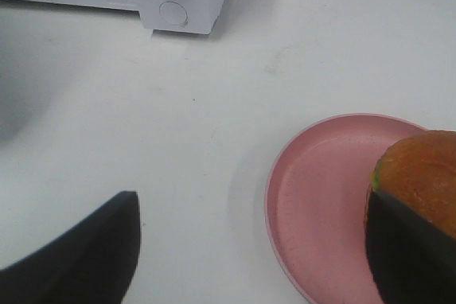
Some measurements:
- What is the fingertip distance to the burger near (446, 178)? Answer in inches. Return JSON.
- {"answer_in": 7.7}
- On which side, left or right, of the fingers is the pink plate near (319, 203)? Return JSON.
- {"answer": "right"}
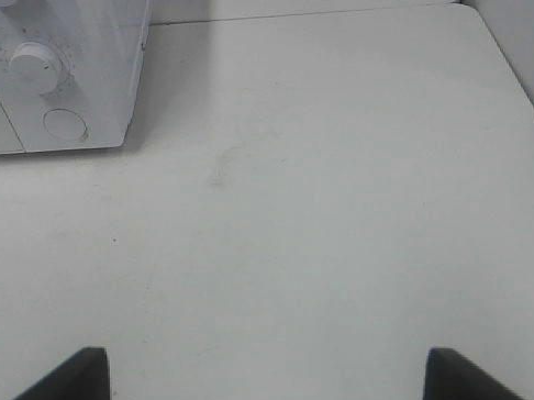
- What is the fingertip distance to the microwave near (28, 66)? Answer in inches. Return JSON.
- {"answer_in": 15.8}
